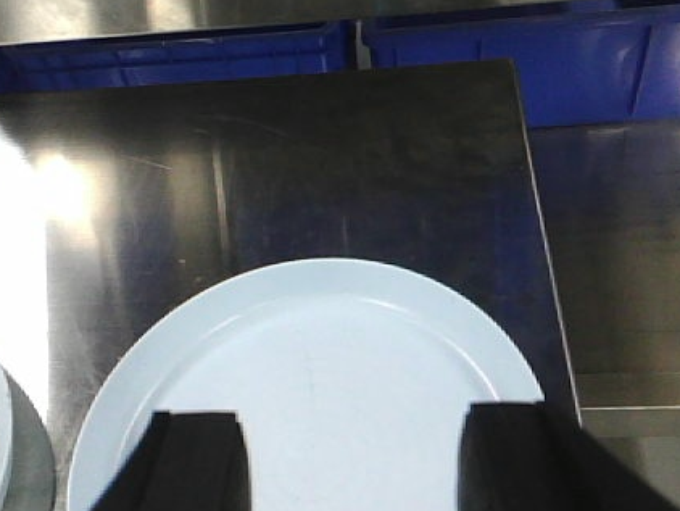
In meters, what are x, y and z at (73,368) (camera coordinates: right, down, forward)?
(-0.121, 0.051, 0.366)

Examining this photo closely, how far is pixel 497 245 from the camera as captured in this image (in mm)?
383

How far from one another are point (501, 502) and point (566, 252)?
86.3cm

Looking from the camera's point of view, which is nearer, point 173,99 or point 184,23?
point 184,23

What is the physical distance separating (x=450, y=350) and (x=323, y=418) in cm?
6.1

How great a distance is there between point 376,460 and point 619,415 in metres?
0.532

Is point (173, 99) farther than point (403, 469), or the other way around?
point (173, 99)

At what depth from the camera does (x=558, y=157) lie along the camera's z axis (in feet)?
3.360

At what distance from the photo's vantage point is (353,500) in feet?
1.008

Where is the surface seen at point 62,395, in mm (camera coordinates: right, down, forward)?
(-122, 62, 357)

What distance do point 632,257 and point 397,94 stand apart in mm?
533

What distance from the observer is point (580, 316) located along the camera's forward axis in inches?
33.76

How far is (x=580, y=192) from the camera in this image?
0.976 meters

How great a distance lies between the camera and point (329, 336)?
354mm

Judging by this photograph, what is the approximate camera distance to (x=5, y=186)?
1.487ft

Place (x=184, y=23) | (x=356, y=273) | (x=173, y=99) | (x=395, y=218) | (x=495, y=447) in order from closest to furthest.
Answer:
(x=495, y=447)
(x=356, y=273)
(x=395, y=218)
(x=184, y=23)
(x=173, y=99)

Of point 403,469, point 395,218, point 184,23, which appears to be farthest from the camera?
point 184,23

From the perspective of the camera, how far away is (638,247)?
90.7 cm

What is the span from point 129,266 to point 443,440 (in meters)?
0.182

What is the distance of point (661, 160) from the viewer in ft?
3.249

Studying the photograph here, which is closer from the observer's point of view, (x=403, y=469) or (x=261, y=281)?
(x=403, y=469)

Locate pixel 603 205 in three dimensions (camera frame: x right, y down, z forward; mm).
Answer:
(314, -60, 956)

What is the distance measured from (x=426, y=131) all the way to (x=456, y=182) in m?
0.044
